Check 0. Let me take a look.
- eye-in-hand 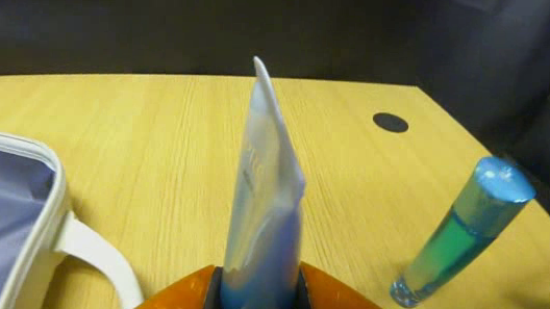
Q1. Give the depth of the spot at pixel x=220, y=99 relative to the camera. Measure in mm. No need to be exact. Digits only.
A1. 437

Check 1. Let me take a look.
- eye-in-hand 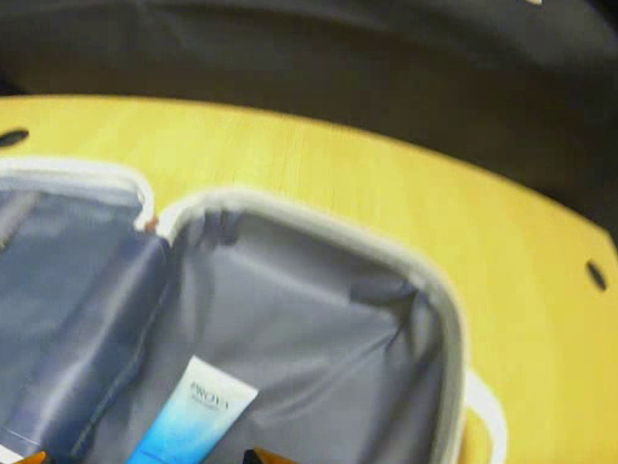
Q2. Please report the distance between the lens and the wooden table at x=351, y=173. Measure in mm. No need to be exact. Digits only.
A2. 452

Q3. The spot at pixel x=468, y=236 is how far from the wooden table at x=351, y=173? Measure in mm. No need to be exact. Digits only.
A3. 159

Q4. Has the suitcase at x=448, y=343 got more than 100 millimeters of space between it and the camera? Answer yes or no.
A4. Yes

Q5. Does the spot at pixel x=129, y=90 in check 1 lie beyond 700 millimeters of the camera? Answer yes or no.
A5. No

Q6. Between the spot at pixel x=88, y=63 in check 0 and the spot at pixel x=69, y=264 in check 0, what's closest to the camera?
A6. spot at pixel x=69, y=264 in check 0

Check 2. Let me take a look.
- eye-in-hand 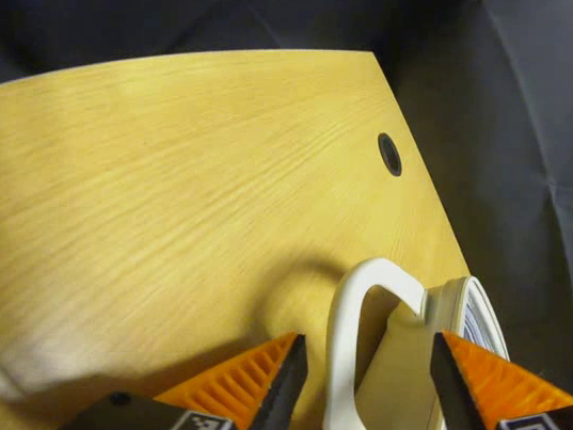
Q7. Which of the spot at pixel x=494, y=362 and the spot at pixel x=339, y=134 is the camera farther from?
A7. spot at pixel x=339, y=134

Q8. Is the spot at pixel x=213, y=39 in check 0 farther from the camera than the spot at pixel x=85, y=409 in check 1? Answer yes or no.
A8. Yes

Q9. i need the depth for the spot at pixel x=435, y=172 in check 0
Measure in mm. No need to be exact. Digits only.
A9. 365

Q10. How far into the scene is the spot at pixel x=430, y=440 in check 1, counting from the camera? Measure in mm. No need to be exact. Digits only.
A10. 193

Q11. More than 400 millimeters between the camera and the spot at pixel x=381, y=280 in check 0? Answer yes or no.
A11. No

